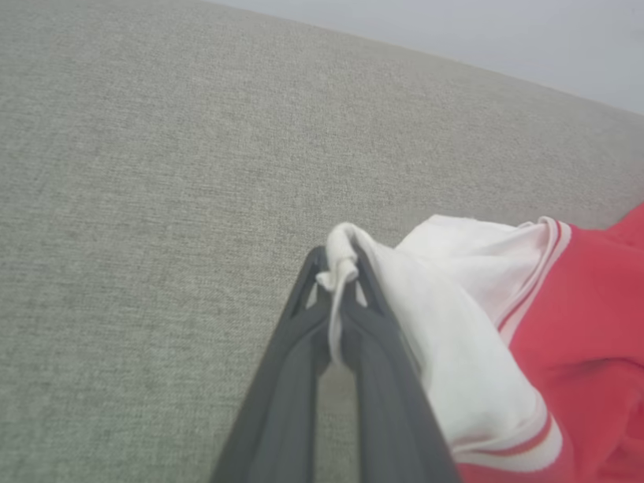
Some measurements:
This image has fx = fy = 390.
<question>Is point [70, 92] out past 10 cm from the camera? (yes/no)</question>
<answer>yes</answer>
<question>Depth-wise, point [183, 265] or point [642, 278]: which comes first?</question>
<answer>Point [183, 265] is closer.</answer>
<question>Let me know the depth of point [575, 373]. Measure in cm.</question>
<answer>I'd say 16.8 cm.</answer>
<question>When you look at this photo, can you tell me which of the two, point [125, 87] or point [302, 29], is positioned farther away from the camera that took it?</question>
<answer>Point [302, 29] lies farther out.</answer>
